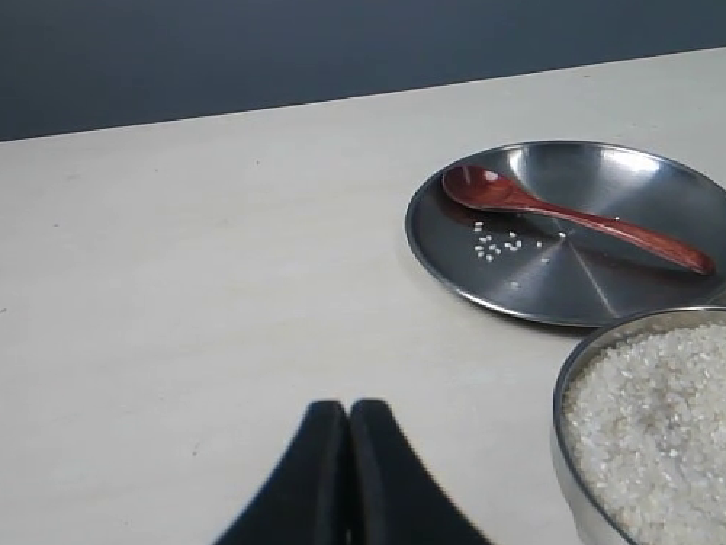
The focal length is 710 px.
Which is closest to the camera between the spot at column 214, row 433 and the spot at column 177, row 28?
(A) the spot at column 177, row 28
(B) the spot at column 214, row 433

B

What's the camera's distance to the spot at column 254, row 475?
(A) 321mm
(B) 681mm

A

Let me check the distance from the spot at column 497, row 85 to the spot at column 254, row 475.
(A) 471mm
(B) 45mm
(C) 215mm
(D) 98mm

A

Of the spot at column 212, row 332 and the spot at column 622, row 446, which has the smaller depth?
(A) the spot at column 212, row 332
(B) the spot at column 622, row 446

B

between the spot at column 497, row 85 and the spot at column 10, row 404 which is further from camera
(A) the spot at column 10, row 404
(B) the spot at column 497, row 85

B

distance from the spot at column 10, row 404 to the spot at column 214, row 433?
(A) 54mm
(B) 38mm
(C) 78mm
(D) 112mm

D

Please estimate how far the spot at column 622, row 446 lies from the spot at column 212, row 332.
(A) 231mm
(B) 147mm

A

